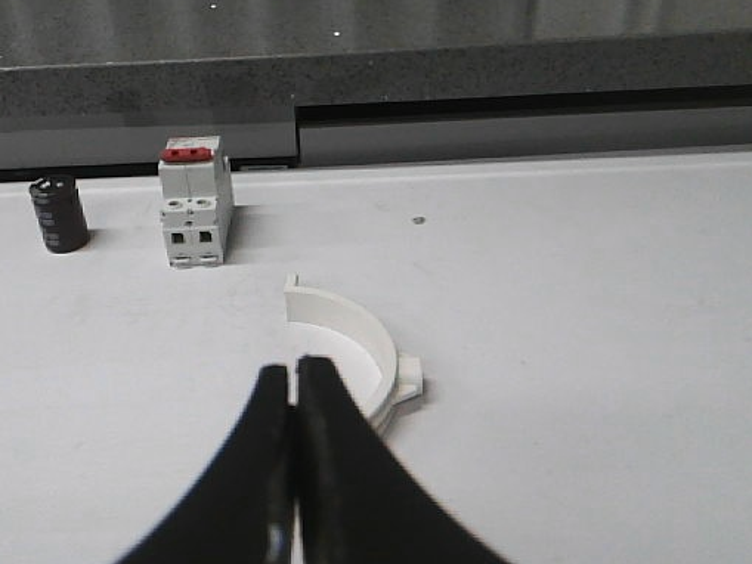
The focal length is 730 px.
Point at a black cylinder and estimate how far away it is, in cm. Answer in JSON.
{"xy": [53, 192], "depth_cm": 46.8}
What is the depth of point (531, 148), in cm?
57.2
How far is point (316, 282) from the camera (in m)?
0.45
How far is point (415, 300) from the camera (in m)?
0.42
